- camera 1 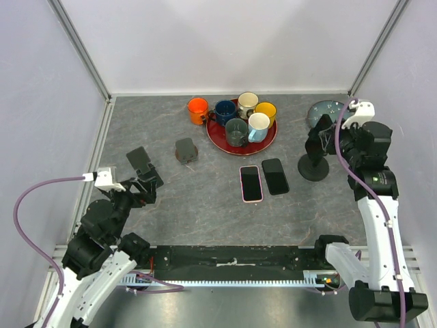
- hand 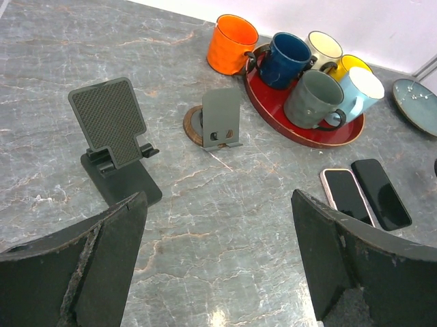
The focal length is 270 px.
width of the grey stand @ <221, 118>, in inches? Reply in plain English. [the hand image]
Around 3.9 in, I'd say.

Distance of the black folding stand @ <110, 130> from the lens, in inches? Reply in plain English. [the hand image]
That's 11.7 in.

